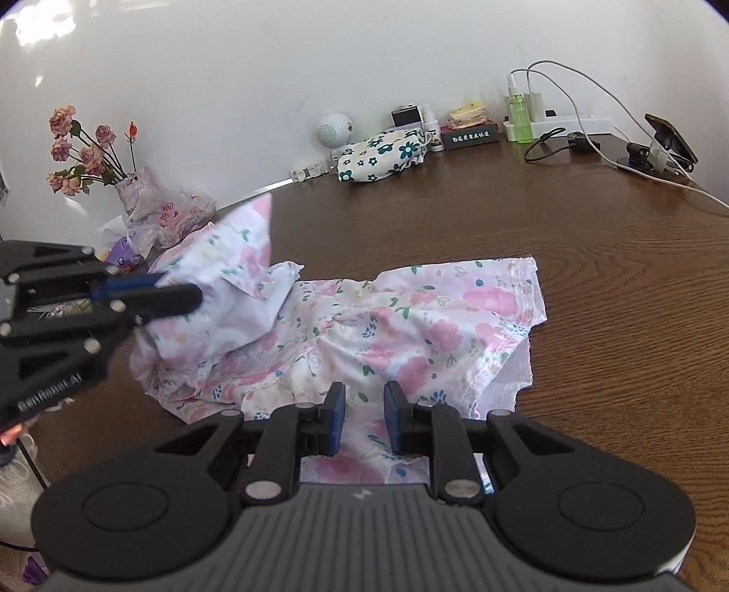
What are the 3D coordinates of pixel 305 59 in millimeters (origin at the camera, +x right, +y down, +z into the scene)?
(-133, -557, 603)

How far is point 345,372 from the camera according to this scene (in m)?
0.15

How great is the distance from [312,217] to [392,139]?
0.666ft

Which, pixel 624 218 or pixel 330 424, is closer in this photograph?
pixel 330 424

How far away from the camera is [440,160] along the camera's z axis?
52.9 cm

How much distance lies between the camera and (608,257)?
0.20 metres

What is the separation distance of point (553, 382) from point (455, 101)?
0.66m

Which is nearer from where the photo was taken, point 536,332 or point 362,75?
point 536,332

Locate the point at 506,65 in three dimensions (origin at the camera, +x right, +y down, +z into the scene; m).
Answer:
(0.287, -0.495, 0.518)

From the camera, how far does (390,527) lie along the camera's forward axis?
0.05 meters

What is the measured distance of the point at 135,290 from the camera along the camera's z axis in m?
0.14

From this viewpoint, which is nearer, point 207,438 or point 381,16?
point 207,438

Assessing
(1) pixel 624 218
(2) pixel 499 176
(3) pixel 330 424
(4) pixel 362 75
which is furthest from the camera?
(4) pixel 362 75

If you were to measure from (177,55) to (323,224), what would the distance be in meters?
0.76

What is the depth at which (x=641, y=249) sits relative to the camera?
0.19 m

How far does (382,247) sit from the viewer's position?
32.1 centimetres

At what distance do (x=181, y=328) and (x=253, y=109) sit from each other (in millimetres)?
760

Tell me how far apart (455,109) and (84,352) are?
704mm

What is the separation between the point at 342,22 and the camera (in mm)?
533

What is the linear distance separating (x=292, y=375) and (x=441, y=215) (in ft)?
0.82

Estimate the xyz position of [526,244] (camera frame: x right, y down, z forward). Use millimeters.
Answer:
(129, -51, 246)

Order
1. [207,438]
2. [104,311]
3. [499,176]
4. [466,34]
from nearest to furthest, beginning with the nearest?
[207,438] < [104,311] < [499,176] < [466,34]

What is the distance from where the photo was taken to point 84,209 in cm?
109.4
